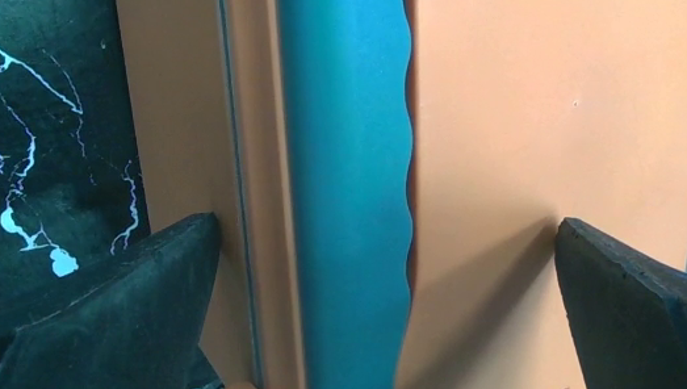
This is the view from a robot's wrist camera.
Prompt: Identify whichever of the surface at x=495, y=24 and the surface at x=576, y=380 lies farther from the camera. Answer in a sentence.
Response: Checking the surface at x=495, y=24 against the surface at x=576, y=380, the farther from the camera turns out to be the surface at x=576, y=380.

Prompt: Estimate the camera's range to the surface at x=68, y=154. No need to be exact. Answer in a sentence.
Response: From the viewpoint of this photo, the surface at x=68, y=154 is 22 centimeters away.

Prompt: Estimate how far from the lens the surface at x=177, y=16 is. No need to be exact. Answer in a sentence.
Response: From the viewpoint of this photo, the surface at x=177, y=16 is 13 centimeters away.

Prompt: How much distance separates the camera from the surface at x=452, y=288? No need to be exact. Answer in a sentence.
Response: The camera's distance to the surface at x=452, y=288 comes out to 13 centimeters.

Prompt: Give the depth of the surface at x=172, y=212 relative to the camera. No need to be exact. Answer in a sentence.
Response: Along the camera's viewing axis, the surface at x=172, y=212 is 18 centimeters out.

Prompt: Report the depth value at the surface at x=63, y=322. No need to be exact. Answer in a sentence.
Response: The depth of the surface at x=63, y=322 is 8 centimeters.

Prompt: I want to know how far the surface at x=172, y=212 is from the surface at x=495, y=24. No need to be exact. Answer in a sentence.
Response: Measured point to point, the surface at x=172, y=212 and the surface at x=495, y=24 are 11 centimeters apart.

Prompt: Estimate how far the surface at x=576, y=380 lies from the surface at x=452, y=288 in the physical scene. No need to be exact. Answer in a sentence.
Response: The estimated distance from the surface at x=576, y=380 to the surface at x=452, y=288 is 7 centimeters.

